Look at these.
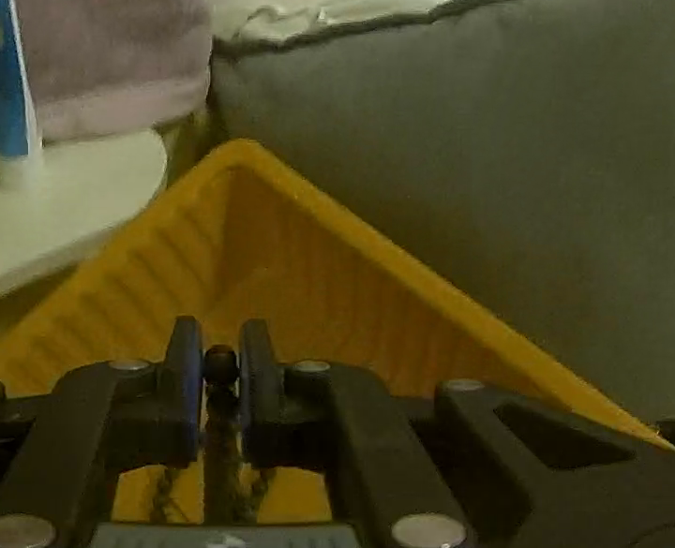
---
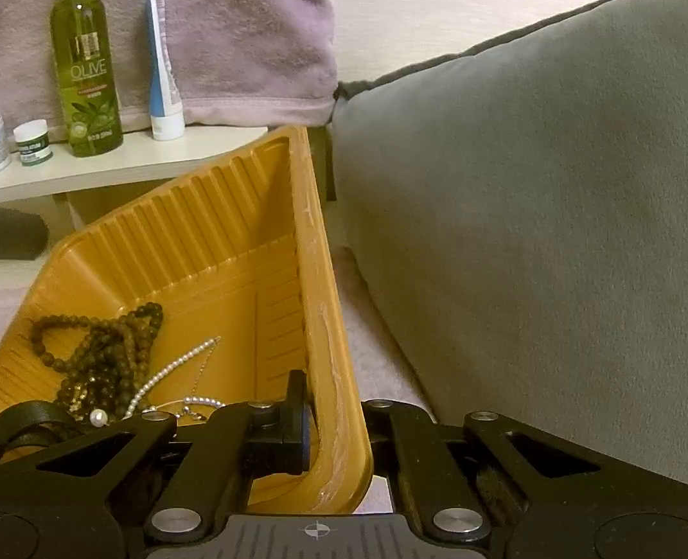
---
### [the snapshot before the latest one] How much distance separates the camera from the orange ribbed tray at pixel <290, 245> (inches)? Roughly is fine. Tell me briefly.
14 inches from the camera.

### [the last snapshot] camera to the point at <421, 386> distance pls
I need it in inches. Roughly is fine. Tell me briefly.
Around 11 inches.

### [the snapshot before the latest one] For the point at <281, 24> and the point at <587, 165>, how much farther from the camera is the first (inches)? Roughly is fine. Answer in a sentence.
Depth difference is 4 inches.

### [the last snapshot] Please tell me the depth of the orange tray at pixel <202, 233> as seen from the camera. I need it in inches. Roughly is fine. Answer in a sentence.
I'd estimate 12 inches.

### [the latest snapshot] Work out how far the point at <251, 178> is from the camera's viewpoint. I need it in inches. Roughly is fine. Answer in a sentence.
The camera is 12 inches from the point at <251, 178>.

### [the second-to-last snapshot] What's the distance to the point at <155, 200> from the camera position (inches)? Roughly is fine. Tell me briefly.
13 inches from the camera.

